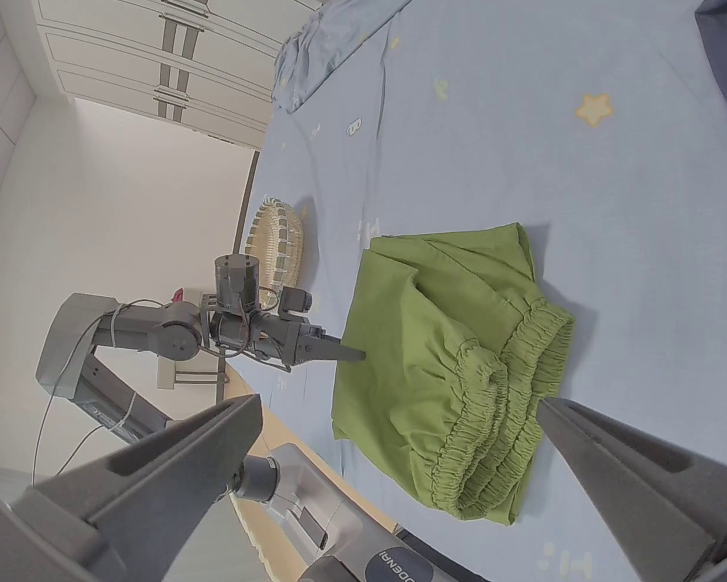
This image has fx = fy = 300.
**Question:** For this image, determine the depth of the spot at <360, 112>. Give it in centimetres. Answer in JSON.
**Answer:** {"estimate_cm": 54}

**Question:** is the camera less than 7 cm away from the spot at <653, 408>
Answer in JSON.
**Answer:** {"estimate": false}

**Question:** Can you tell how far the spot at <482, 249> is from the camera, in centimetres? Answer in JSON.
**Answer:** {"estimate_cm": 26}

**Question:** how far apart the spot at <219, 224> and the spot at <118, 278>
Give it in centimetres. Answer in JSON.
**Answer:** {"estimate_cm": 131}

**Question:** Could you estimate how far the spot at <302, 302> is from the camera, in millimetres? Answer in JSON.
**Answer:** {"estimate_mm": 398}

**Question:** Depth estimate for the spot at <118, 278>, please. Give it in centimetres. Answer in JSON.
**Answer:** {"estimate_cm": 285}

